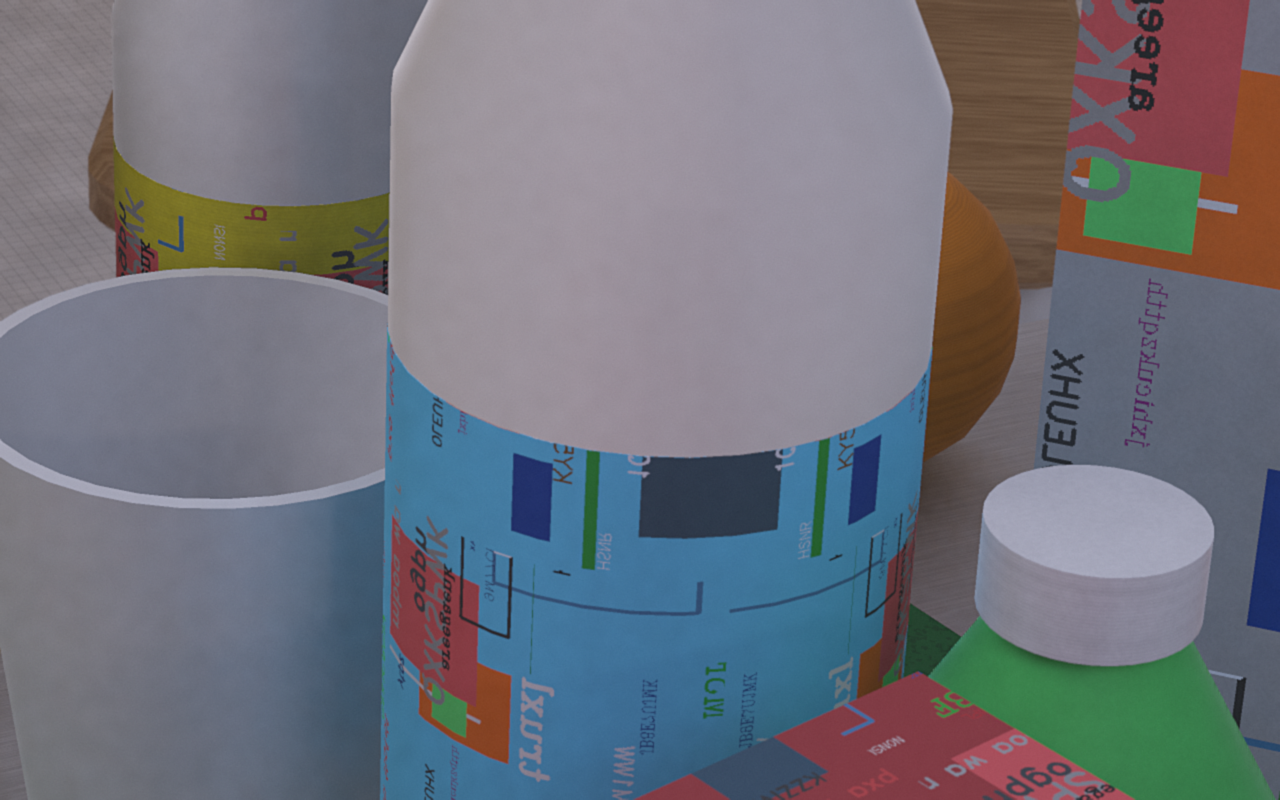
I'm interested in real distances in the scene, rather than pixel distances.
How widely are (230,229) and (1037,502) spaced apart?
0.198 m

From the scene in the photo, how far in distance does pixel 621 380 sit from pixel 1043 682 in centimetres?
6.7

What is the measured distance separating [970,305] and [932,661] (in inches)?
3.08

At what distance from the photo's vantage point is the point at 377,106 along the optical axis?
64.7cm

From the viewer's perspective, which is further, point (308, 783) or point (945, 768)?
point (308, 783)

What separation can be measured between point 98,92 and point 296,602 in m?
2.288

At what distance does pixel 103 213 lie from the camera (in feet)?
5.288

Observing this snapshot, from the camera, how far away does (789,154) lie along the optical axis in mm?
488

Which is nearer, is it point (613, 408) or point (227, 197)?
point (613, 408)

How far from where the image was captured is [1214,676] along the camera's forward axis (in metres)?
0.619

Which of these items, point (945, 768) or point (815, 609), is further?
point (815, 609)

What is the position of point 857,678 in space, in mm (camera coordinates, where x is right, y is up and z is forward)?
(30, -39, 534)

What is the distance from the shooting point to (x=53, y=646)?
60.2cm

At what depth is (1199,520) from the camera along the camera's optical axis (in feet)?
1.637

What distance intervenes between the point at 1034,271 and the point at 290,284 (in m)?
0.979

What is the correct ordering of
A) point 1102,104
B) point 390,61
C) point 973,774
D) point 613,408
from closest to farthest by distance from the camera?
1. point 973,774
2. point 613,408
3. point 1102,104
4. point 390,61

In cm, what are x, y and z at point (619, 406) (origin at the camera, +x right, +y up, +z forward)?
(-0.3, -0.1, 49.9)

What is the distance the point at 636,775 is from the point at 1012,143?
1.168 m

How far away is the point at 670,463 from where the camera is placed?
0.503m

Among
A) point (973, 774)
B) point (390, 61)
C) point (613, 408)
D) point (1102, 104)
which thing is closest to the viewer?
point (973, 774)

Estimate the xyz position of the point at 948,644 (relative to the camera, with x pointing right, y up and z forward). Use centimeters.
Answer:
(6.1, -4.8, 75.5)

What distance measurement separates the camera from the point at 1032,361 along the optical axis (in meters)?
0.867

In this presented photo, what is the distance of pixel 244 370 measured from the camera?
654 millimetres
